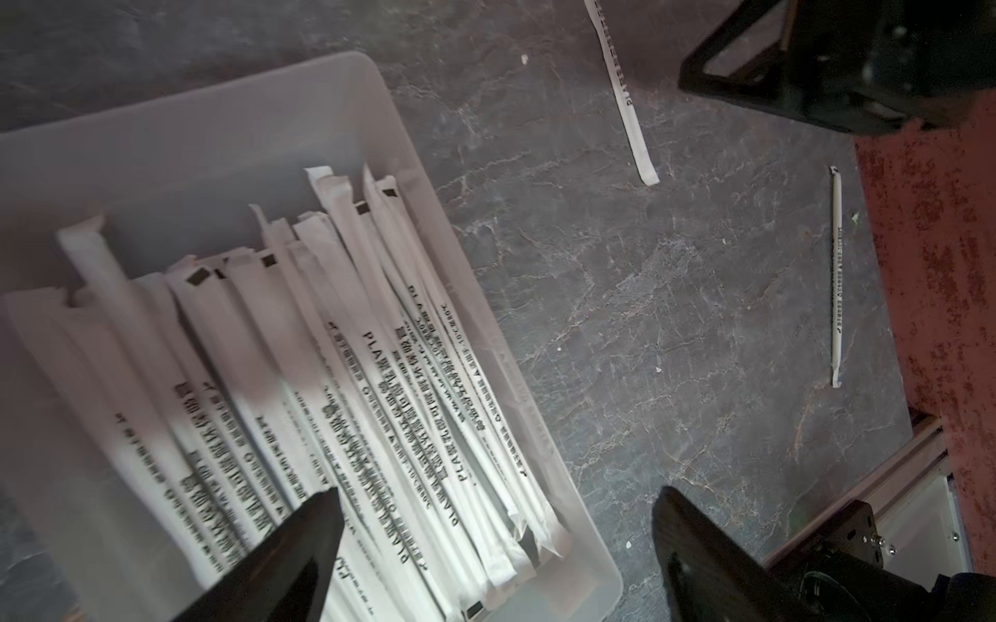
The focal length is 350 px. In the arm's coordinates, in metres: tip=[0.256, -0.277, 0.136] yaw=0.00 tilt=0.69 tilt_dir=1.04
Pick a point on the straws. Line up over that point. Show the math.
Straws: pixel (377, 405)
Where the gripper would land: (416, 423)
Error right in the picture ≈ -0.022 m
Error up in the picture ≈ 0.011 m
Picture right, in the arm's axes = (cos(yaw), sin(yaw)) = (cos(0.00), sin(0.00)) = (1.000, 0.000)
Picture up, in the arm's axes = (-sin(yaw), cos(yaw)) = (0.000, 1.000)
Move = error right × picture right + error up × picture up = -0.022 × (1.000, 0.000) + 0.011 × (0.000, 1.000) = (-0.022, 0.011) m
Target = tip + move = (0.256, -0.277) + (-0.022, 0.011) = (0.234, -0.266) m
Distance to move = √((-0.022)² + 0.011²) = 0.025 m
Lined up before moving (within 0.02 m)? 0.025 ≥ 0.02, so no
